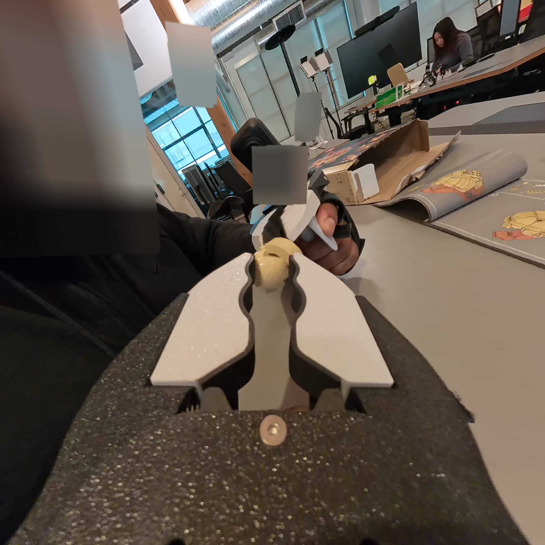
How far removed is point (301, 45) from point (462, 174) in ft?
21.707

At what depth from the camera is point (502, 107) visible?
55.1 cm

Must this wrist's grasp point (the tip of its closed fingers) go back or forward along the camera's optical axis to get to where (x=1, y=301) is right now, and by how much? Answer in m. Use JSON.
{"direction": "forward", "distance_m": 0.030}

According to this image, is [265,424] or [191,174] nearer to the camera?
[265,424]

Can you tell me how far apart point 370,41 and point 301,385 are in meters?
5.864

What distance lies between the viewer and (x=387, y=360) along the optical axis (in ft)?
0.227

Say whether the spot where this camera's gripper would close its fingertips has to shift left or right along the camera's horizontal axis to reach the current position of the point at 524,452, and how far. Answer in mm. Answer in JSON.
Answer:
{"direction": "right", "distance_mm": 133}

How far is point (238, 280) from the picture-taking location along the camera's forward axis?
10.2 cm

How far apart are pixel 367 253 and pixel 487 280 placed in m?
0.136

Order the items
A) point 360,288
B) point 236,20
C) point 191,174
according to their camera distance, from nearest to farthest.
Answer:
point 360,288
point 191,174
point 236,20

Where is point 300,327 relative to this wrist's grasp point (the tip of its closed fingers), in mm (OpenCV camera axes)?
(10, 28, -64)

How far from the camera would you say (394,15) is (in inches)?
149.48

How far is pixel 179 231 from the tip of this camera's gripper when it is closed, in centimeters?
32.6

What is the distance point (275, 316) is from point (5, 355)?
24.0 cm

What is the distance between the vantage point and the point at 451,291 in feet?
0.712

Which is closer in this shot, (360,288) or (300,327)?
(300,327)

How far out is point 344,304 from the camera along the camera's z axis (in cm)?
9.0

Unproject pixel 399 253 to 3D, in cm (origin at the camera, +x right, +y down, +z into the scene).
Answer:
(16.4, -2.5, 29.5)

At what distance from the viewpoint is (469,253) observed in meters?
0.244

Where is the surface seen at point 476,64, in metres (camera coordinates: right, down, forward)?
(2.016, -2.052, 2.260)

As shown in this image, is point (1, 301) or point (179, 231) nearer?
point (1, 301)

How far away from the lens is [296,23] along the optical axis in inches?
178.00

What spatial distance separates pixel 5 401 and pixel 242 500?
0.207 metres

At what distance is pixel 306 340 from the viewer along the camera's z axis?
0.246ft

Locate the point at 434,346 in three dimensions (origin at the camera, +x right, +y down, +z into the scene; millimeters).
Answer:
(131, 59, 185)

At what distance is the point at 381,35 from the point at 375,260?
5687 millimetres

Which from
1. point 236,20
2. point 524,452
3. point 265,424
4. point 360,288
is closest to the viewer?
point 265,424
